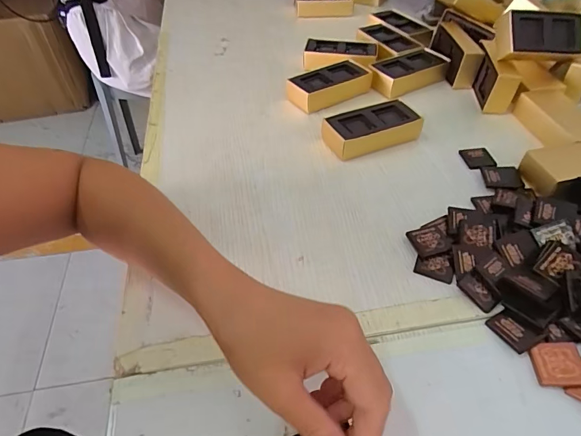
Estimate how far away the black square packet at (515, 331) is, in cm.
31.8
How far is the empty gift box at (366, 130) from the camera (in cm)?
49.7
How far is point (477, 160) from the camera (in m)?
0.476
